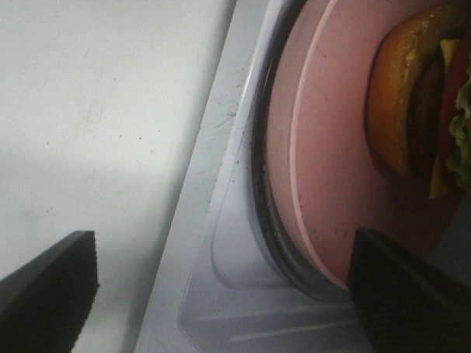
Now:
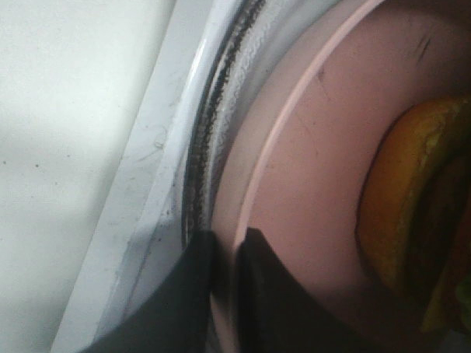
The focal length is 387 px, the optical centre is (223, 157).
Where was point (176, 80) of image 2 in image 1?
[240, 69]
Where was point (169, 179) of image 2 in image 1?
[240, 136]
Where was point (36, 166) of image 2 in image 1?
[140, 138]
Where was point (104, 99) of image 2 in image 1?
[181, 89]
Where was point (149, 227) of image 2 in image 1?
[228, 170]
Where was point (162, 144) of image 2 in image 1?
[234, 112]
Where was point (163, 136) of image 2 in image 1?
[235, 107]
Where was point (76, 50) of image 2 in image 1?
[163, 55]
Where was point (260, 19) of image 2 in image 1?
[297, 23]
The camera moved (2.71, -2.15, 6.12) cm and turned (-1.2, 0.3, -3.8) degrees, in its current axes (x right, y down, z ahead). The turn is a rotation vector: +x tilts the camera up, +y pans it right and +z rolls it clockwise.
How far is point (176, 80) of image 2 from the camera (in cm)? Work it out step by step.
Same point in image 1: (240, 69)
Lens distortion: small
Corrected for the turn = (240, 69) rotated by (1.2, -0.3, 3.8) degrees = (244, 62)
Shift in x = 244 - 176 = 68 px
Pixels from centre = 244 - 223 = 21 px
Depth = (focal length · move right - pixels from centre · move ahead) / shift = (387 · 2.71 - 21 · 6.12) / 68 = (1048.77 - 128.52) / 68 = 920.25 / 68 = 13.5 cm
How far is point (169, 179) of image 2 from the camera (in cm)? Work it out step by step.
Same point in image 1: (240, 136)
Lens distortion: small
Corrected for the turn = (240, 136) rotated by (1.2, -0.3, 3.8) degrees = (240, 129)
Shift in x = 240 - 169 = 71 px
Pixels from centre = 240 - 223 = 17 px
Depth = (focal length · move right - pixels from centre · move ahead) / shift = (387 · 2.71 - 17 · 6.12) / 71 = (1048.77 - 104.04) / 71 = 944.73 / 71 = 13.3 cm
